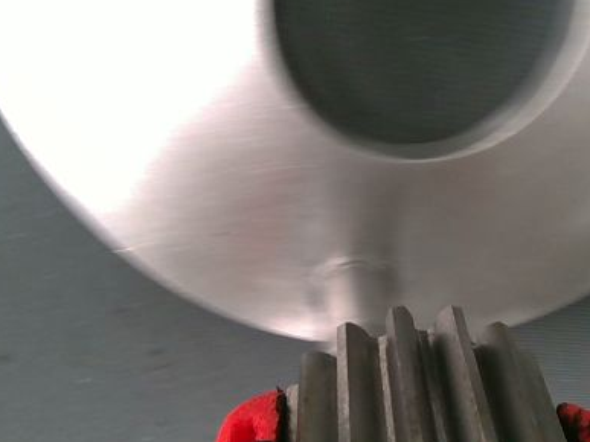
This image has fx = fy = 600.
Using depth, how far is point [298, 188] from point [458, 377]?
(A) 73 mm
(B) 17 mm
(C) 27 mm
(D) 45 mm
(D) 45 mm
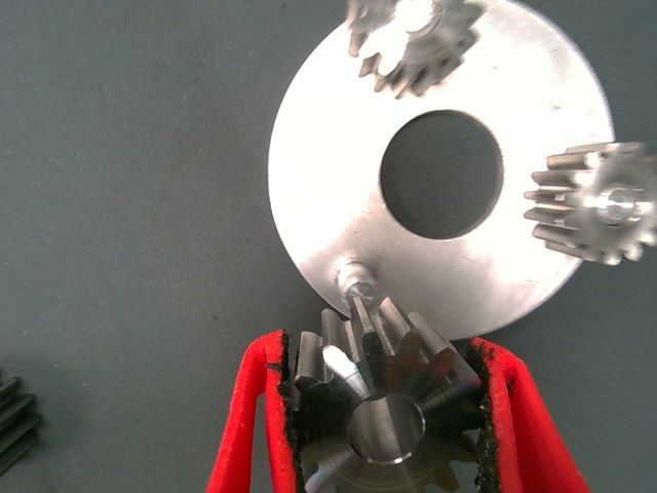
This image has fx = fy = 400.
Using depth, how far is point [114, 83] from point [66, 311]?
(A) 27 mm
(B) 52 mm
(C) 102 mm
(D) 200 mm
(C) 102 mm
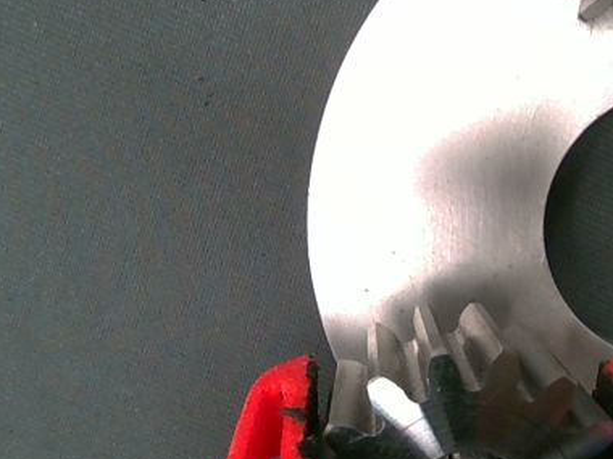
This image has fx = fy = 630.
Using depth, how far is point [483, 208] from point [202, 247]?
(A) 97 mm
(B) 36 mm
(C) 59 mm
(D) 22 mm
(C) 59 mm
